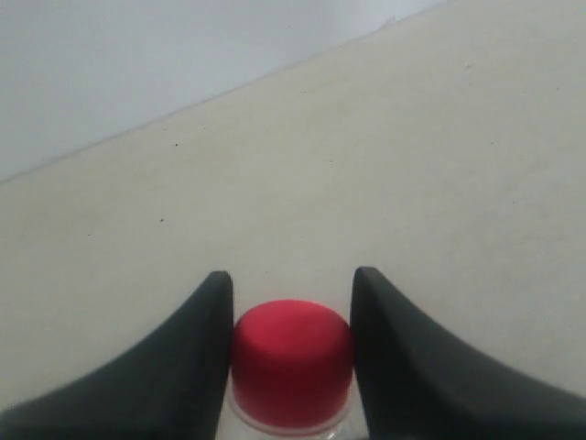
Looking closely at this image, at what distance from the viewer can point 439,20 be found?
0.58 m

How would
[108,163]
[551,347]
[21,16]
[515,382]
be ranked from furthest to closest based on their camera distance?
[108,163] → [21,16] → [551,347] → [515,382]

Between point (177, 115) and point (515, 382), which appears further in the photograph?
point (177, 115)

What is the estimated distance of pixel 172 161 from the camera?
467 mm

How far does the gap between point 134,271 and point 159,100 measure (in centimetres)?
20.2

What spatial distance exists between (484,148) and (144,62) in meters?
0.34

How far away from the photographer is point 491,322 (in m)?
0.32

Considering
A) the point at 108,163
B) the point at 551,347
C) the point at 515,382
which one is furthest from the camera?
the point at 108,163

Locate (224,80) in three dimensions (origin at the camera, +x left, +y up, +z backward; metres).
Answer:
(0.076, 0.136, -0.516)

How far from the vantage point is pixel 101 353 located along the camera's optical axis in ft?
1.13

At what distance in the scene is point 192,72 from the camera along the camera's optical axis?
1.611 feet

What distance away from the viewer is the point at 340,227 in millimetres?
391

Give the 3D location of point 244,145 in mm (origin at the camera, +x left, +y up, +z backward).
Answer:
(48, 56, -471)

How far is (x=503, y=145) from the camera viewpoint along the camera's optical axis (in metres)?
0.43

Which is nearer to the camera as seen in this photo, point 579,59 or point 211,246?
point 211,246

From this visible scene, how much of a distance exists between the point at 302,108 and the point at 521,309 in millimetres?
293

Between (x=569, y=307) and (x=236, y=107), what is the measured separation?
1.207 feet

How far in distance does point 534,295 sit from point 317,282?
6.27 inches

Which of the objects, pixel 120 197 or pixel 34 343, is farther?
pixel 120 197

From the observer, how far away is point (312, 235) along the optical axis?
39.0 centimetres

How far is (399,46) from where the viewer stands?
0.56 meters

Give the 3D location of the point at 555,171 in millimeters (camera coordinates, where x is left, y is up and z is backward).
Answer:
(-234, 24, -404)

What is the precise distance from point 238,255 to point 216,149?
0.14 meters
